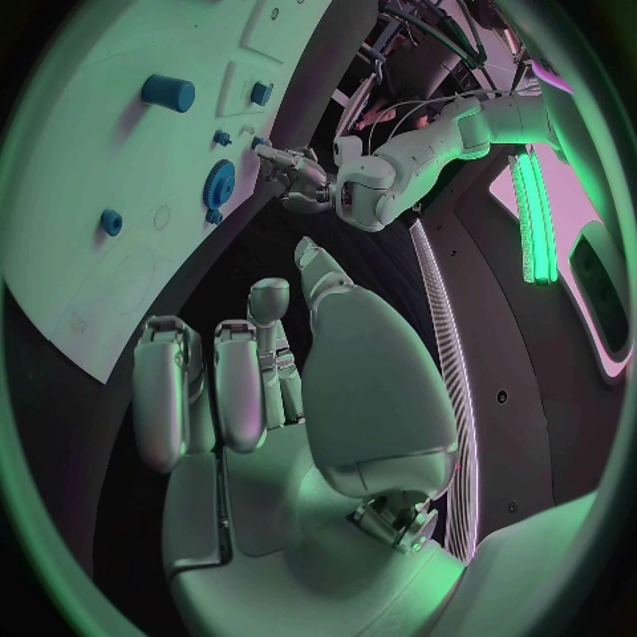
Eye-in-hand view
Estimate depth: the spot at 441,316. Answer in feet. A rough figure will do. 5 feet from the camera.
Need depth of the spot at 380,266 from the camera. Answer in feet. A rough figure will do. Estimated at 5 feet.
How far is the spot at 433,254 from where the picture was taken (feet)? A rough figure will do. 7 feet from the camera.
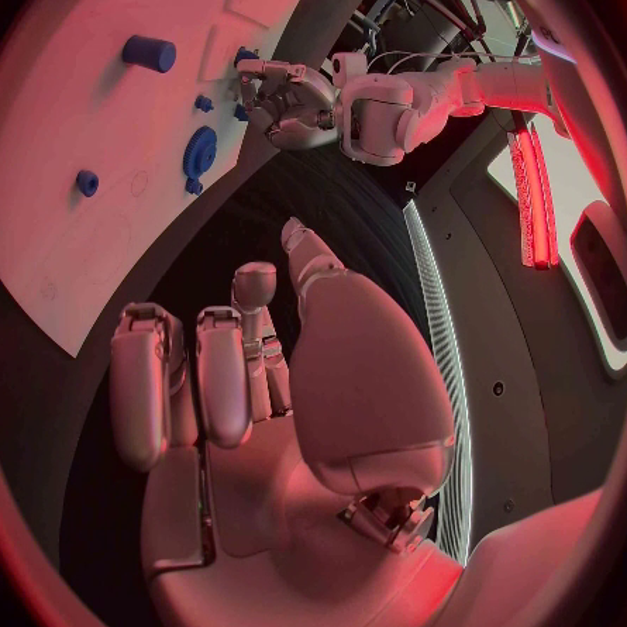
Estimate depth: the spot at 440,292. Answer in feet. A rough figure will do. 6 feet from the camera.
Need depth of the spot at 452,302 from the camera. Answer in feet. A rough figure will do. Estimated at 5 feet.
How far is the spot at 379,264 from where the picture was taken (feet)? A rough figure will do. 5 feet from the camera.
